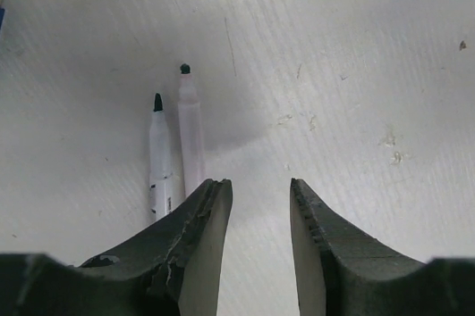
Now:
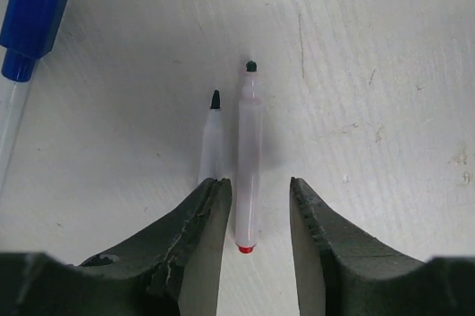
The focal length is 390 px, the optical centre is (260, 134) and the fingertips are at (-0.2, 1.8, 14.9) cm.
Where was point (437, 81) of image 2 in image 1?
[359, 71]
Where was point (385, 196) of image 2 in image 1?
[326, 181]
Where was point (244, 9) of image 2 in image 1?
[174, 17]
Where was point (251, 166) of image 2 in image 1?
[195, 162]
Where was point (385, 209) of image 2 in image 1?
[327, 192]
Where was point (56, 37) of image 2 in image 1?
out of view
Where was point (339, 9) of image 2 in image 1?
[261, 11]
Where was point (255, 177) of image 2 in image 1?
[201, 172]
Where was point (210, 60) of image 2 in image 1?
[147, 66]
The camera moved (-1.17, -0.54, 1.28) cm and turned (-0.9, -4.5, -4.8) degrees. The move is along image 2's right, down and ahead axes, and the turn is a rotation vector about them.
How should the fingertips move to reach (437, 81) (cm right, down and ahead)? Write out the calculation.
Same point in image 1: (359, 71)
Lens distortion: small
With the camera's turn undone = (359, 71) rotated by (0.9, 4.5, 4.8) degrees = (398, 73)
Shift in x = 398 − 437 = -39 px
Pixels from centre = 398 − 260 = 138 px
Depth = (focal length × move right − pixels from centre × move ahead) ÷ shift = (390 × (-1.17) − 138 × 1.28) ÷ (-39) = (-456.3 − 176.64) ÷ (-39) = -632.94 ÷ (-39) = 16.2 cm
Right of the camera = (x − centre x) × depth ÷ focal length = (437 − 260) × 16.2 ÷ 390 = 7.4 cm
Down from the camera = (y − centre y) × depth ÷ focal length = (81 − 134) × 16.2 ÷ 390 = -2.2 cm
From the fingertips = (right, down, depth) − fingertips = (7.4, -2.2, 16.2) − (-0.2, 1.8, 14.9) = (7.6, -4.0, 1.3) cm
Would the fingertips close on that exact spot? no
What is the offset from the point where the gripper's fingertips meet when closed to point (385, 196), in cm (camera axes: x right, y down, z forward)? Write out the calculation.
Same point in image 1: (326, 181)
Lens distortion: small
With the camera's turn undone = (326, 181) rotated by (0.9, 4.5, 4.8) degrees = (354, 182)
Shift in x = 354 − 385 = -31 px
Pixels from centre = 354 − 260 = 94 px
Depth = (focal length × move right − pixels from centre × move ahead) ÷ shift = (390 × (-1.17) − 94 × 1.28) ÷ (-31) = (-456.3 − 120.32) ÷ (-31) = -576.62 ÷ (-31) = 18.6 cm
Right of the camera = (x − centre x) × depth ÷ focal length = (385 − 260) × 18.6 ÷ 390 = 6.0 cm
Down from the camera = (y − centre y) × depth ÷ focal length = (196 − 134) × 18.6 ÷ 390 = 3.0 cm
From the fingertips = (right, down, depth) − fingertips = (6.0, 3.0, 18.6) − (-0.2, 1.8, 14.9) = (6.2, 1.2, 3.7) cm
Would the fingertips close on that exact spot? no
